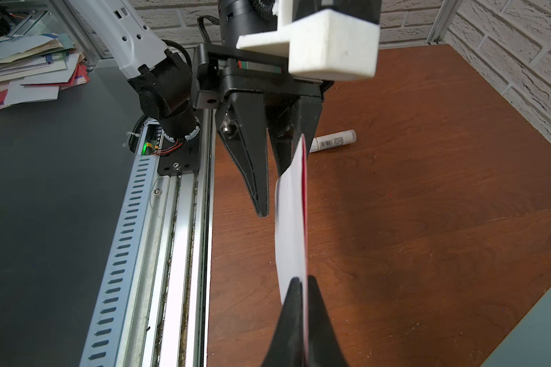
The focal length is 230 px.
(1) Is the straight-line separation between the small white stick at x=333, y=140 and the gripper's fingertips at most 30 cm? Yes or no?
Solution: No.
(2) Against the card at x=304, y=283, is the small white stick at x=333, y=140 farther from or nearer to the camera? Reply farther or closer.
Solution: farther
(3) To drag the small white stick at x=333, y=140 across to the card at x=304, y=283, does it go up or down in the image?
Solution: down
